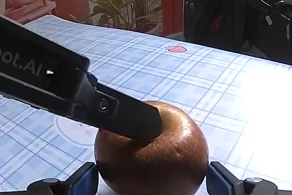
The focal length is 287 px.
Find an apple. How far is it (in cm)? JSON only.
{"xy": [152, 169], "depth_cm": 12.1}
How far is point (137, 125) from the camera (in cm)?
11.7
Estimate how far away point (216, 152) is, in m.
0.210
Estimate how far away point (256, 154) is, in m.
0.202
